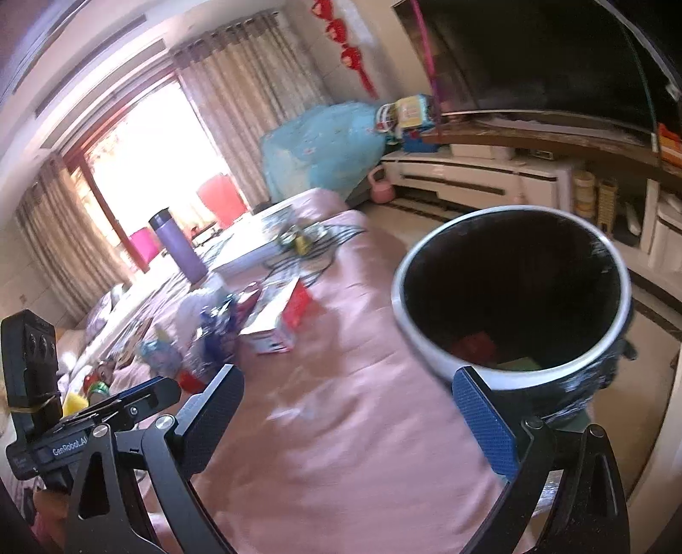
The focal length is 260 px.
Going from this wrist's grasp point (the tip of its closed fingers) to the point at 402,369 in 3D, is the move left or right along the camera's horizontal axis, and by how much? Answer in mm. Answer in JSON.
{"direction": "right", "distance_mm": 37}

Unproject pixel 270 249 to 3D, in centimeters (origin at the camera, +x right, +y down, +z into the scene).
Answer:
(-13.0, -7.6, 43.8)

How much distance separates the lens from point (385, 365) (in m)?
0.182

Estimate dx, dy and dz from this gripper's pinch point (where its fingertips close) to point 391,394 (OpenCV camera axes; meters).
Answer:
(0.029, 0.030, 0.034)

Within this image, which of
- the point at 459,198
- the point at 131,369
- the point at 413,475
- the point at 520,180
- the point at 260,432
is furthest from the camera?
the point at 459,198

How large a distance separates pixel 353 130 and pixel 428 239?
5.176 ft

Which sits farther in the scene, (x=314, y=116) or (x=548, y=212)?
(x=314, y=116)

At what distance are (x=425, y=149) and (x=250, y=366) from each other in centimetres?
139.2

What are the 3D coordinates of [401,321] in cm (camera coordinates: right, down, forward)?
(4.0, 2.1, 18.7)

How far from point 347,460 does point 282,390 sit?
0.293ft

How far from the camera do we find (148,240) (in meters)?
2.751

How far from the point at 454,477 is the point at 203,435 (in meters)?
0.126

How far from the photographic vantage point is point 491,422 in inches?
2.72

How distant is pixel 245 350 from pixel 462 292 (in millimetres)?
247

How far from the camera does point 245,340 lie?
9.82 inches

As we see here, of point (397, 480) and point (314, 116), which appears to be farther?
point (314, 116)

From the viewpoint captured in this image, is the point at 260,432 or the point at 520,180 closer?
the point at 260,432

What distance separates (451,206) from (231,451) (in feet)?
4.557

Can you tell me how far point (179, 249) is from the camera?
0.512 meters

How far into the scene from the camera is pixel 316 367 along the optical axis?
21.5 cm

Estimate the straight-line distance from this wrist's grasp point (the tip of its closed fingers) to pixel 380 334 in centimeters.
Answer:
7.9

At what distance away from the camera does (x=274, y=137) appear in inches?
72.73

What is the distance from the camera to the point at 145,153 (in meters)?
2.208

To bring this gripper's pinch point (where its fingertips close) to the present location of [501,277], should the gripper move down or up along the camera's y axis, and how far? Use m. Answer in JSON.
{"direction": "up", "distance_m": 0.055}

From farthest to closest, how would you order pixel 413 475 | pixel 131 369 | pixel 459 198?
1. pixel 459 198
2. pixel 131 369
3. pixel 413 475

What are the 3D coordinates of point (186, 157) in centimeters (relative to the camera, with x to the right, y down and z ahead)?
(-202.2, -171.8, 255.1)

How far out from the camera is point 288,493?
13.6 cm
